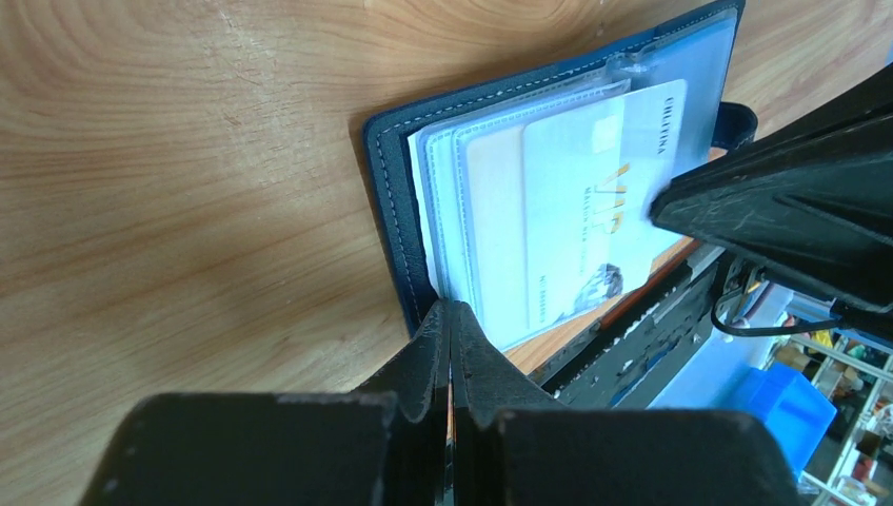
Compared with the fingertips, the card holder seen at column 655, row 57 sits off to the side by 6.1 centimeters right.
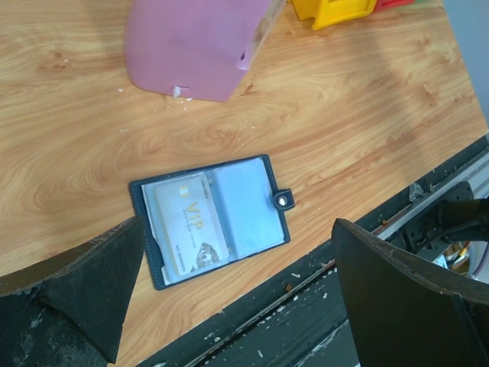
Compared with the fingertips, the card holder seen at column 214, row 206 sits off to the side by 2.6 centimeters left.
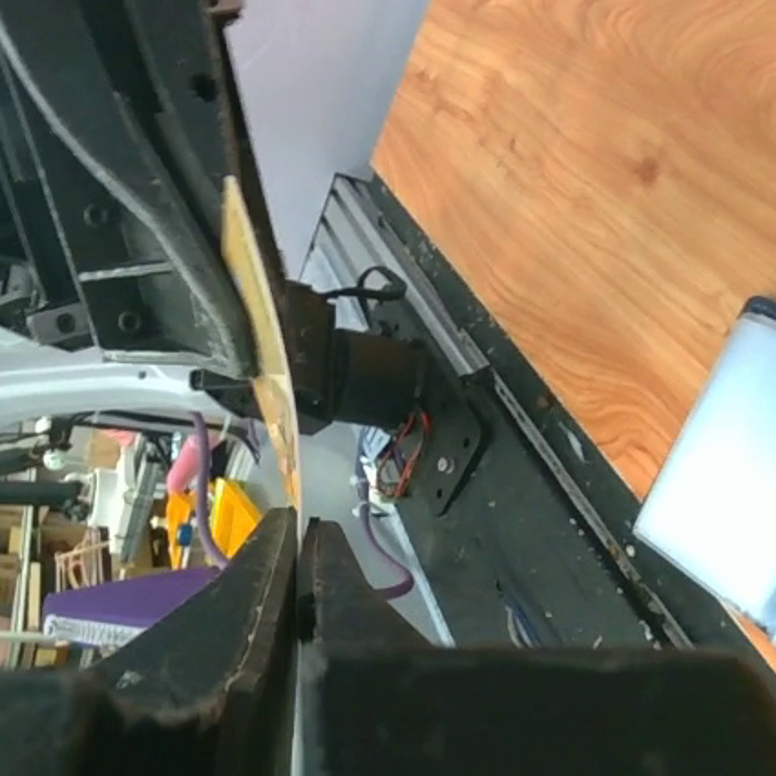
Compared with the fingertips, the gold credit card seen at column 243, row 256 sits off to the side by 1.4 centimeters left.
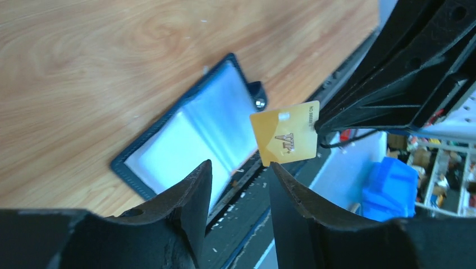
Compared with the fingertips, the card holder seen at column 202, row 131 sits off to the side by 3.6 centimeters left.
